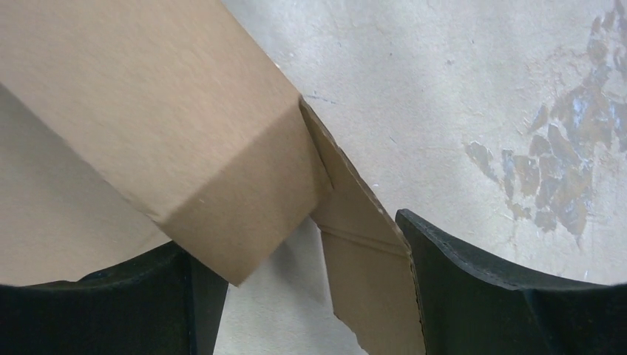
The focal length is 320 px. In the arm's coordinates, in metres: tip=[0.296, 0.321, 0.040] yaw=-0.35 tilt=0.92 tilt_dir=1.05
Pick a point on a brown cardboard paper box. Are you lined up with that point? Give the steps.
Brown cardboard paper box: at (146, 78)
Spot straight below the gripper: (316, 215)
Gap right in the image ≈ -0.055 m
Gap up in the image ≈ 0.038 m
Image right, in the arm's axes = (cos(yaw), sin(yaw)) = (cos(-0.35), sin(-0.35)) = (0.939, -0.343)
Image up, in the arm's axes = (-sin(yaw), cos(yaw)) = (0.343, 0.939)
Move = gap right · image right + gap up · image up = -0.055 · (0.939, -0.343) + 0.038 · (0.343, 0.939) = (-0.039, 0.055) m
Target = tip + move = (0.296, 0.321) + (-0.039, 0.055) = (0.257, 0.376) m
Distance to move = √((-0.039)² + 0.055²) = 0.067 m
Lined up (within 0.02 m)? 0.067 ≥ 0.02, so no
